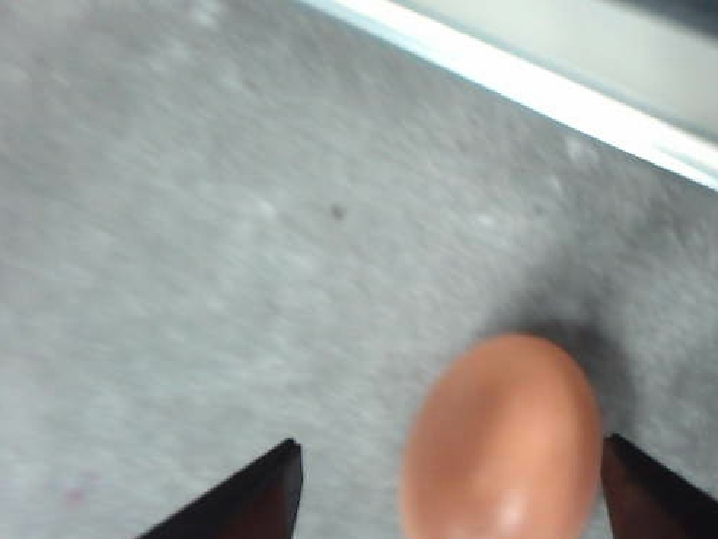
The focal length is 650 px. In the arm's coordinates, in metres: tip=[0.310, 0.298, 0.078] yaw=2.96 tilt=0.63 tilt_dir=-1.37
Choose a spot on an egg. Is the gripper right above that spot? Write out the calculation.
Egg: pixel (503, 449)
Going straight down, the gripper lands at: (470, 457)
Offset right in the image ≈ 0.007 m
Offset up in the image ≈ 0.002 m
Image right, in the arm's axes = (cos(yaw), sin(yaw)) = (cos(2.96), sin(2.96)) = (-0.984, 0.181)
Image up, in the arm's axes = (-sin(yaw), cos(yaw)) = (-0.181, -0.984)
Move = offset right × image right + offset up × image up = 0.007 × (-0.984, 0.181) + 0.002 × (-0.181, -0.984) = (-0.007, -0.001) m
New position = tip + move = (0.310, 0.298) + (-0.007, -0.001) = (0.303, 0.297) m
Length of the move = √((-0.007)² + (-0.001)²) = 0.007 m
Lined up (within 0.02 m)? 0.007 < 0.02, so yes
